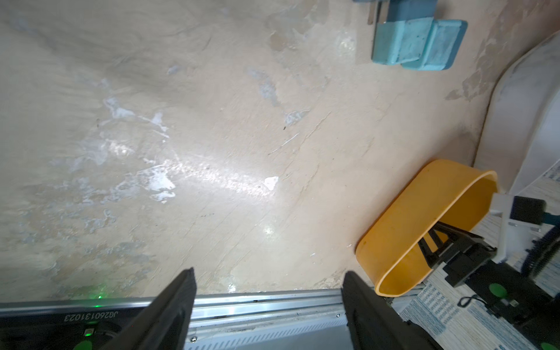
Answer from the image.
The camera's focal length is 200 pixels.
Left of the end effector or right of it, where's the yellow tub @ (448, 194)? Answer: Right.
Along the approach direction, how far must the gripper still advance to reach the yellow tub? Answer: 17.2 centimeters.
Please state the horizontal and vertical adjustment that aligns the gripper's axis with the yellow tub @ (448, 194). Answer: Right: 24.9 centimeters, down: 6.6 centimeters.
